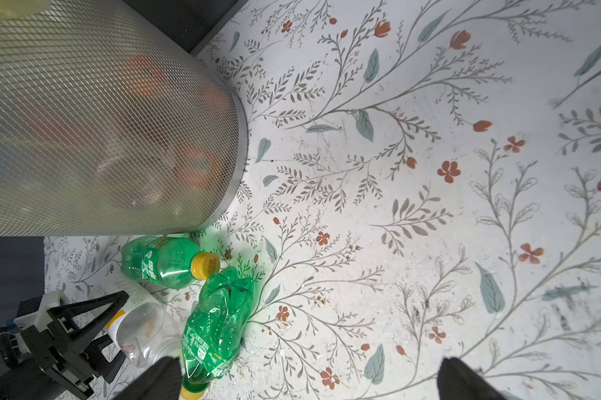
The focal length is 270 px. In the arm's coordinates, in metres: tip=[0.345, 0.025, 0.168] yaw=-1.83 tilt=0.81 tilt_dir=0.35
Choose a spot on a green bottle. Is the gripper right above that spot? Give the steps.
Green bottle: pixel (166, 261)
Spot straight below the gripper: (402, 310)
Error right in the picture ≈ -0.259 m
Error up in the picture ≈ 0.043 m
Picture right, in the arm's axes = (cos(yaw), sin(yaw)) = (cos(-1.83), sin(-1.83)) = (-0.256, -0.967)
Picture up, in the arm's axes = (-sin(yaw), cos(yaw)) = (0.967, -0.256)
Move = error right * picture right + error up * picture up = -0.259 * (-0.256, -0.967) + 0.043 * (0.967, -0.256) = (0.108, 0.239) m
Goal = tip + move = (0.345, 0.025) + (0.108, 0.239) = (0.453, 0.264) m
Distance to move = sqrt(0.108^2 + 0.239^2) = 0.262 m
Lined up (within 0.02 m)? 0.262 >= 0.02, so no
